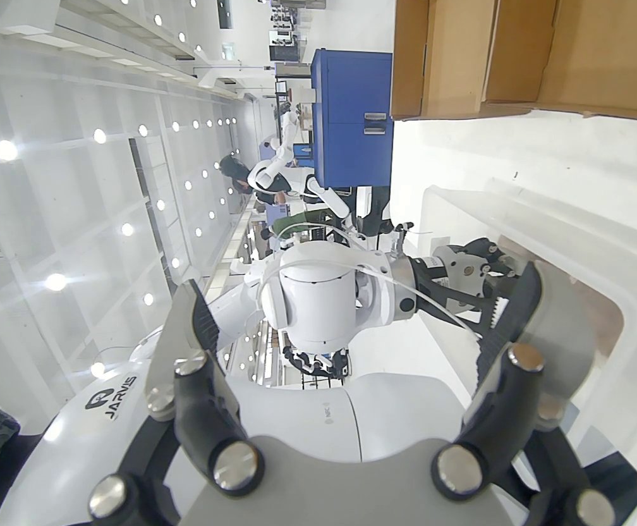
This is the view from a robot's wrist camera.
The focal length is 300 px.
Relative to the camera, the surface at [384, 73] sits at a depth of 139.0 centimetres.
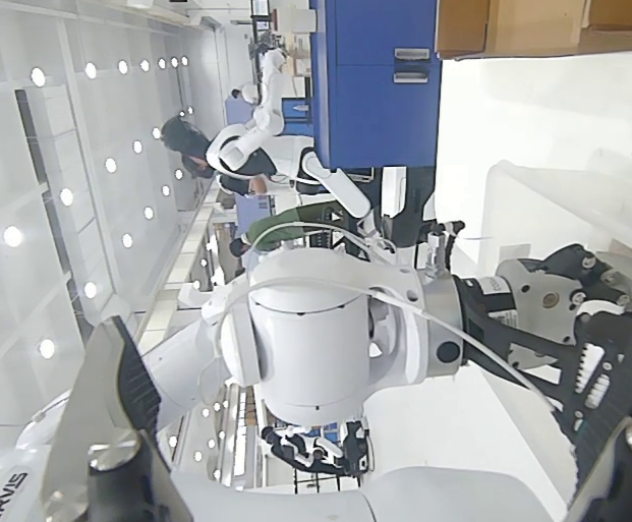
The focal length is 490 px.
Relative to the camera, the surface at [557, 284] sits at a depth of 30.5 centimetres.
